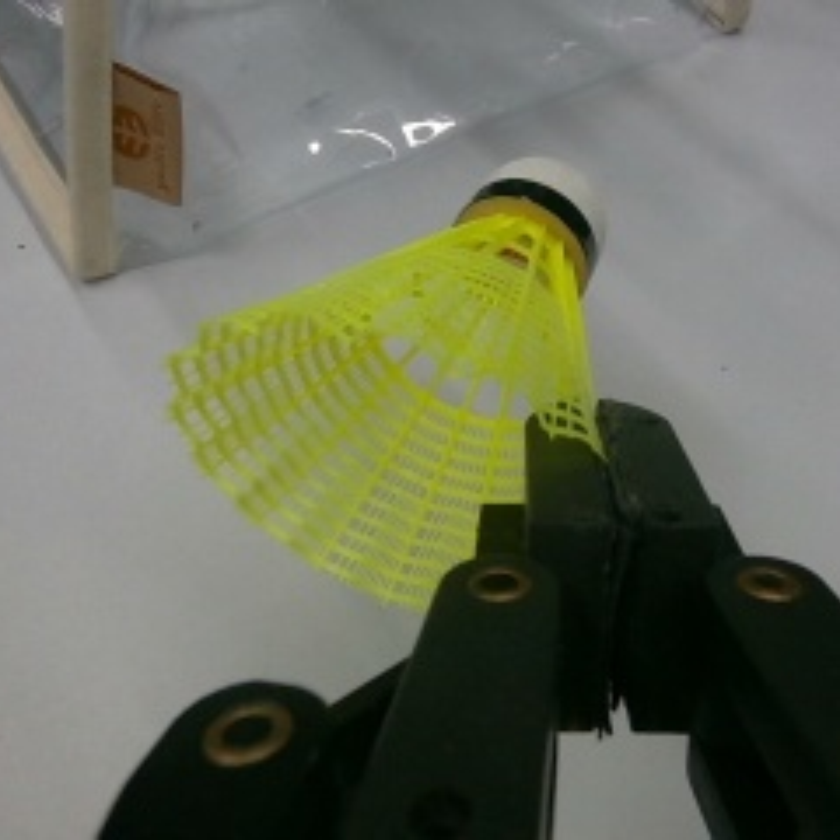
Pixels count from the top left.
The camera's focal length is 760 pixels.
(1) What does the small brown label measure across (inches)?
Solution: 0.7 in
(2) Estimate the camera's range to the small brown label. Give it in inches.
Solution: 7.4 in
(3) The small brown label, length end to end (inches)?
Solution: 1.2 in
